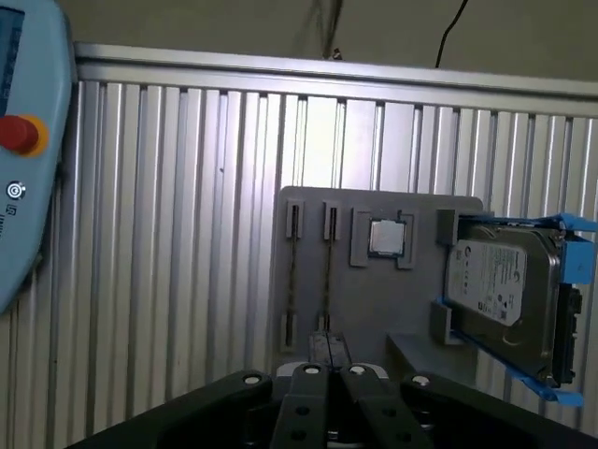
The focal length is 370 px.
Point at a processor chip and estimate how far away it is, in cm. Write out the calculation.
Position in the image: (385, 237)
Edges: (385, 255), (388, 220)
Size in pixels = √((388 − 385)² + (255 − 220)²) = 35 px
Real size ≈ 3.5 cm
Depth = focal length × real size / size in pixels = 370 × 3.5 / 35 = 37.0 cm
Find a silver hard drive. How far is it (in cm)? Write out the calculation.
Position in the image: (505, 299)
Edges: (506, 363), (519, 226)
Size in pixels = √((519 − 506)² + (363 − 226)²) = 138 px
Real size ≈ 10.1 cm
Depth = focal length × real size / size in pixels = 370 × 10.1 / 138 = 27.1 cm
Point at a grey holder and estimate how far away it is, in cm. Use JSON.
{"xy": [374, 299], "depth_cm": 37.3}
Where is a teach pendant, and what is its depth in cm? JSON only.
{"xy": [19, 151], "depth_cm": 32.0}
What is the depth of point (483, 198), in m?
0.379
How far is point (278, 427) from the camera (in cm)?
7.9
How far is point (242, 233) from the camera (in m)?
0.375
